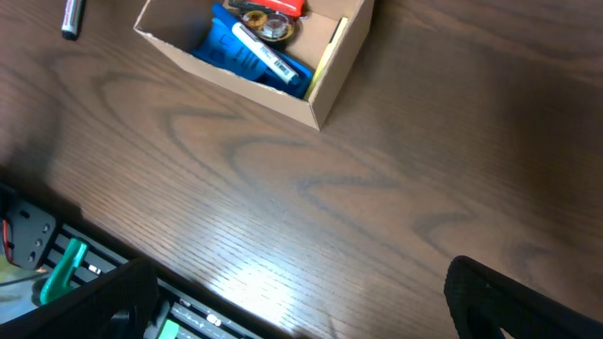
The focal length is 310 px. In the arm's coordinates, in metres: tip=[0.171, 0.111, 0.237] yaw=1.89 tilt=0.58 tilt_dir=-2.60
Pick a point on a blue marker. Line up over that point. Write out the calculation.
Blue marker: at (289, 76)
Going straight down, the gripper lands at: (331, 229)
Gap right in the image ≈ -0.041 m
Gap up in the image ≈ 0.161 m
Image right, in the arm's axes = (cos(yaw), sin(yaw)) = (cos(1.89), sin(1.89)) = (-0.314, 0.949)
Image up, in the arm's axes = (-sin(yaw), cos(yaw)) = (-0.949, -0.314)
Move = gap right × image right + gap up × image up = -0.041 × (-0.314, 0.949) + 0.161 × (-0.949, -0.314) = (-0.140, -0.089) m
Goal = tip + move = (0.171, 0.111) + (-0.140, -0.089) = (0.031, 0.022) m
Distance to move = √((-0.140)² + (-0.089)²) = 0.166 m
Lined up before the move (within 0.02 m)? 0.166 ≥ 0.02, so no
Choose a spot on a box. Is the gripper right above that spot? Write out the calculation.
Box: at (172, 24)
Going straight down, the gripper lands at: (331, 229)
Gap right in the image ≈ -0.168 m
Gap up in the image ≈ 0.221 m
Image right, in the arm's axes = (cos(yaw), sin(yaw)) = (cos(1.89), sin(1.89)) = (-0.314, 0.949)
Image up, in the arm's axes = (-sin(yaw), cos(yaw)) = (-0.949, -0.314)
Move = gap right × image right + gap up × image up = -0.168 × (-0.314, 0.949) + 0.221 × (-0.949, -0.314) = (-0.157, -0.229) m
Goal = tip + move = (0.171, 0.111) + (-0.157, -0.229) = (0.014, -0.118) m
Distance to move = √((-0.157)² + (-0.229)²) = 0.278 m
Lined up (within 0.02 m)? 0.278 ≥ 0.02, so no
